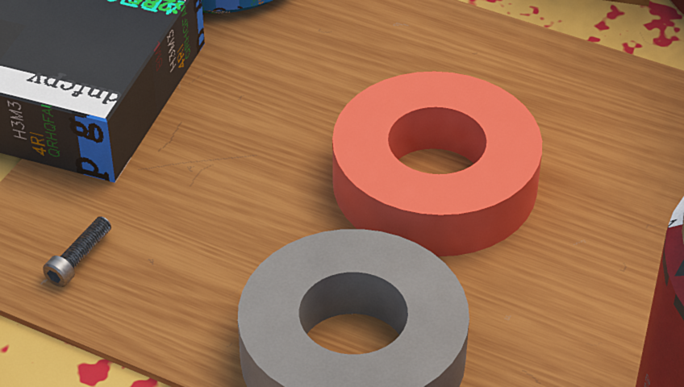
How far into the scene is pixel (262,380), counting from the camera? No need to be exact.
48 centimeters

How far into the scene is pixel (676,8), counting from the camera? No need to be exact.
62 centimeters

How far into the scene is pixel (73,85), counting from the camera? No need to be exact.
55 centimeters

